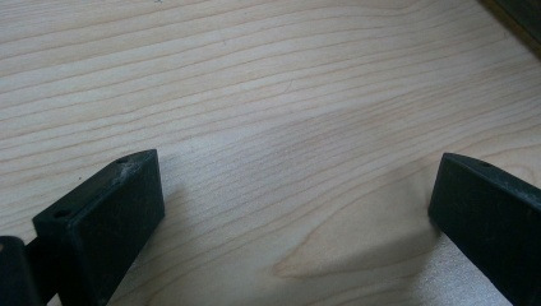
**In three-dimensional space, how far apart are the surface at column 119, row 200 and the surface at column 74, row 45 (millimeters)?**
roughly 107 millimeters

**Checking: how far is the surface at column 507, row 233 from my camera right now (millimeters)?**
Roughly 62 millimeters.

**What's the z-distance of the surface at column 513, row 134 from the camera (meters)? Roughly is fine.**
0.11 meters.

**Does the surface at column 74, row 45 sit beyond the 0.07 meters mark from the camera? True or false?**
true

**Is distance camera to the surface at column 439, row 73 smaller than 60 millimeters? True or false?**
false

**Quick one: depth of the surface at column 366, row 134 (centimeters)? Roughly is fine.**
It's about 11 centimeters away.

